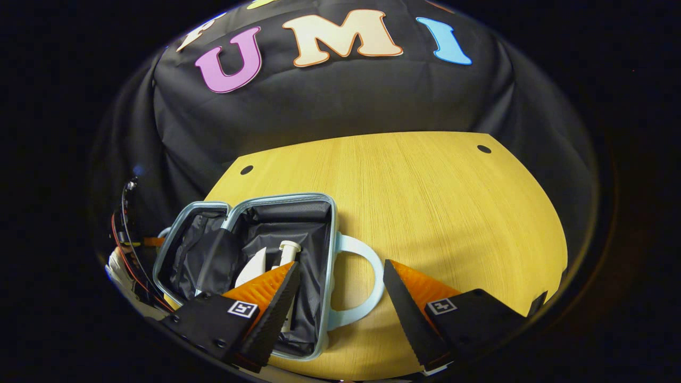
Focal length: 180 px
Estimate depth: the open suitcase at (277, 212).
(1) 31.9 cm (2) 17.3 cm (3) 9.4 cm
1
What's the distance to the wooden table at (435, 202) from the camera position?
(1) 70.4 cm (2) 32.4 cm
2
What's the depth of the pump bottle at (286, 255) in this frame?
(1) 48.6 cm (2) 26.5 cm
2
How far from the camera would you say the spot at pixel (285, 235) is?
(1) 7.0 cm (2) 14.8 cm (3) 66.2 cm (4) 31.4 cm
4
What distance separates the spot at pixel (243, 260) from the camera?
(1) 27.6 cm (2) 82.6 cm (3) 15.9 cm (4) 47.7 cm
1
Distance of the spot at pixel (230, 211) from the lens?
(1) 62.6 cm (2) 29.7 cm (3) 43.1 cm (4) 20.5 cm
2
